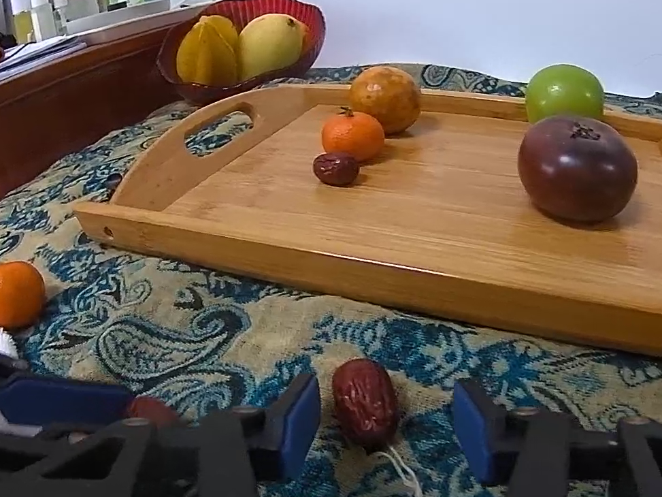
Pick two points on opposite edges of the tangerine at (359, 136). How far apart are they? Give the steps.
Physical size ≈ 4.1 cm
Edge pixels: (322, 125), (384, 144)
Size in pixels = √((384 - 322)² + (144 - 125)²) = 65 px
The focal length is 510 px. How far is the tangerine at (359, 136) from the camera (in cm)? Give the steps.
Depth = focal length × physical size / size in pixels = 510 × 4.1 / 65 = 32.2 cm
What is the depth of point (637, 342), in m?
0.178
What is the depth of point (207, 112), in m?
0.349
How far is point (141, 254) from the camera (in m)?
0.266
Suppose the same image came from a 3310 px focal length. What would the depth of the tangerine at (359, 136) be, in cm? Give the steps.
Depth = focal length × physical size / size in pixels = 3310 × 4.1 / 65 = 208.8 cm
